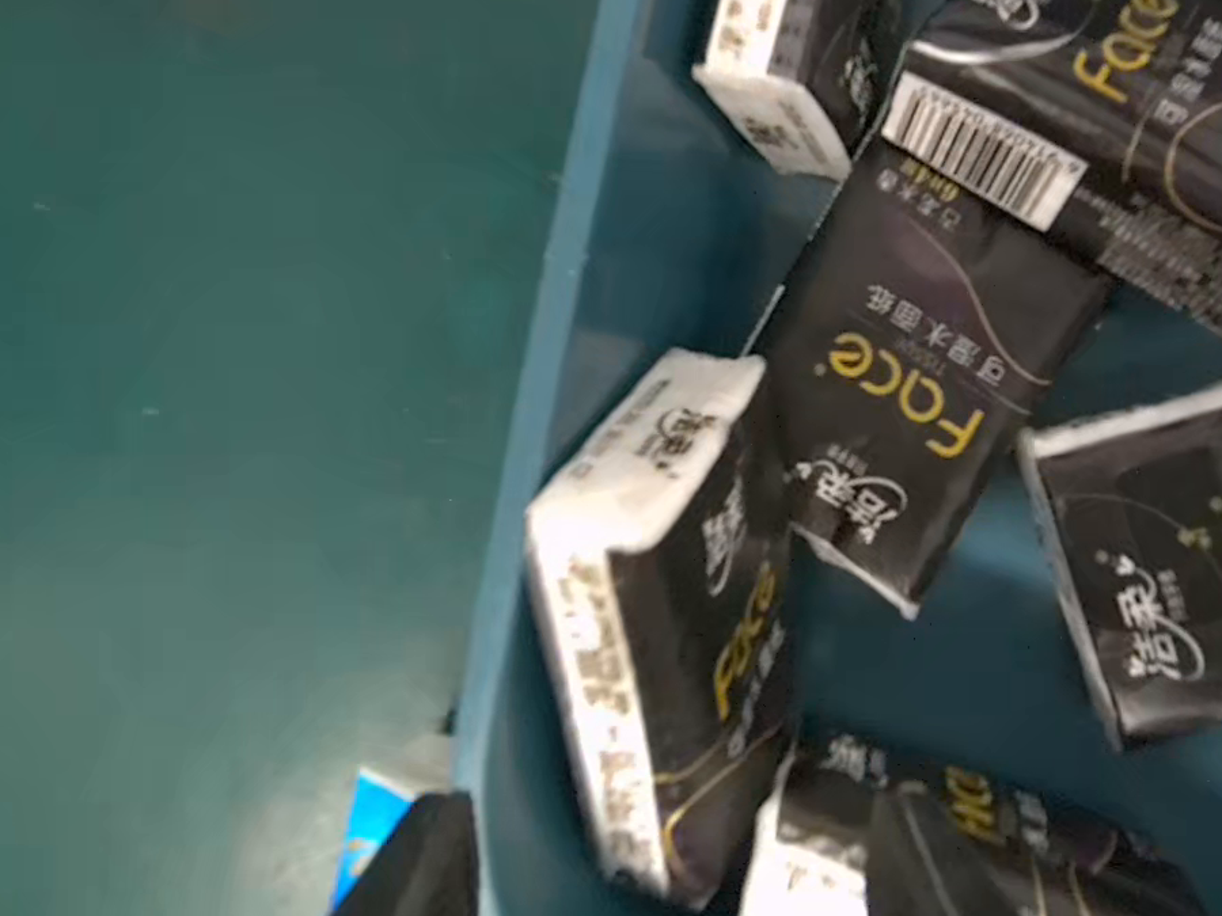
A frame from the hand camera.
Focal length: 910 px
- Looking from the camera, should the label 'the black Face packet located at (661, 546) is on the left of the end black packet located at (933, 314)' be rejected?
= no
- If a vertical line swept across the image from left to right, which would it hit last: the end black packet located at (933, 314) or the black Face packet located at (661, 546)?
= the end black packet
